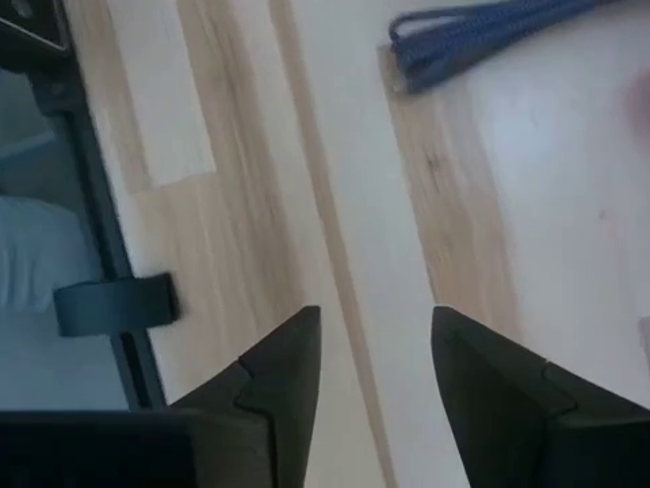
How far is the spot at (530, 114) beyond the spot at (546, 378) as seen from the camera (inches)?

The spot at (530, 114) is 5.2 in farther back.

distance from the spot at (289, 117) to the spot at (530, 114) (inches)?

Somewhere around 4.4 in.

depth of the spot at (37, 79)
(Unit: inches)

Estimated at 8.4 in.

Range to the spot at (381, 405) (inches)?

Around 8.5 in.

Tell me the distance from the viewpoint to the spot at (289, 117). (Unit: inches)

It's about 8.3 in away.

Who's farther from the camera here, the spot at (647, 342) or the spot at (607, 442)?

The spot at (647, 342), by depth.

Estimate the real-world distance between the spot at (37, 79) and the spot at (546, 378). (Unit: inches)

About 9.8 in.

